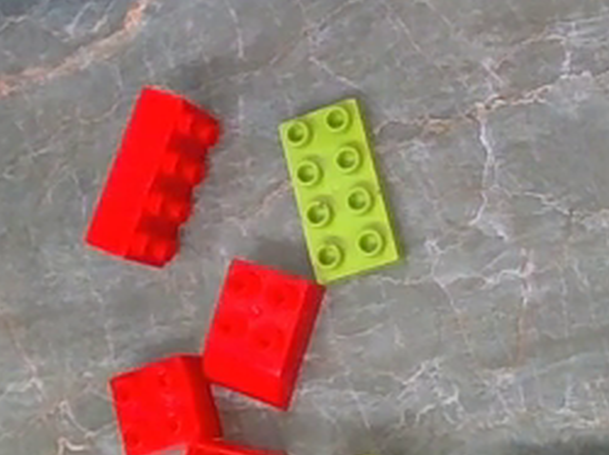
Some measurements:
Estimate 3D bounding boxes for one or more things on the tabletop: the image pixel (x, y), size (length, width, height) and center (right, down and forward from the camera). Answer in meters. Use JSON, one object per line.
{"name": "red toy brick", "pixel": [144, 200], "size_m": [0.063, 0.026, 0.032], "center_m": [-0.054, -0.017, 0.368]}

